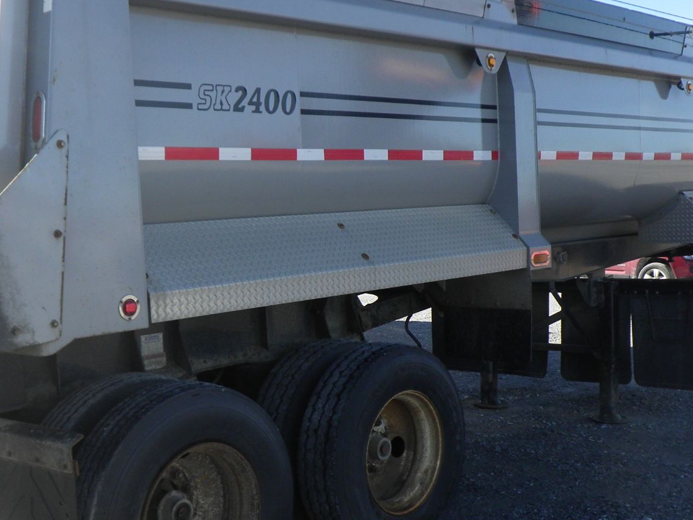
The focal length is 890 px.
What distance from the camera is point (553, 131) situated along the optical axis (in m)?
5.72

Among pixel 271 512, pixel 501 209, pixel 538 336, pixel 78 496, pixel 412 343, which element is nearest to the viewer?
pixel 78 496

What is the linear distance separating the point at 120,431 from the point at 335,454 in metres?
1.18

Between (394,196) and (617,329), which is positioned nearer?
(394,196)

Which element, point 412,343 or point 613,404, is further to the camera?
point 412,343

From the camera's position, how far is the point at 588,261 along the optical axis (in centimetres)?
675

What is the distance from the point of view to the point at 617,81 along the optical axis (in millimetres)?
6423

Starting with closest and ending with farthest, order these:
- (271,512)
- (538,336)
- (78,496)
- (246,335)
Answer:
(78,496)
(271,512)
(246,335)
(538,336)

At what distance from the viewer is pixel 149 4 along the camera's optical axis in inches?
139

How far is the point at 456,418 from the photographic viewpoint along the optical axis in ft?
15.6

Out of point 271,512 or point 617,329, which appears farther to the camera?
point 617,329

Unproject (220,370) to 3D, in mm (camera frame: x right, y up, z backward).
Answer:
(-630, -553, -4419)

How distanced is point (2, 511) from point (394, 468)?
2.07 m

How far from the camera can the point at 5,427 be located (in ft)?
10.3

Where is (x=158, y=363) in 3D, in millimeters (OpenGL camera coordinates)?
(-804, -444, -3775)

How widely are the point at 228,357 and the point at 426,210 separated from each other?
4.88 ft

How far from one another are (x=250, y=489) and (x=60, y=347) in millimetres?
999

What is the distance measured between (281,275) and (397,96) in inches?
52.4

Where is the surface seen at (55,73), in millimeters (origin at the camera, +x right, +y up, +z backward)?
(-1036, 664, -3137)

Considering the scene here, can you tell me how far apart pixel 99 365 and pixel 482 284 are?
273cm

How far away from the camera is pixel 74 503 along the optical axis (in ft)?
9.79

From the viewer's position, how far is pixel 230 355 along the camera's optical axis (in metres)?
4.14

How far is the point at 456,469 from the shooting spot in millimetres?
4728
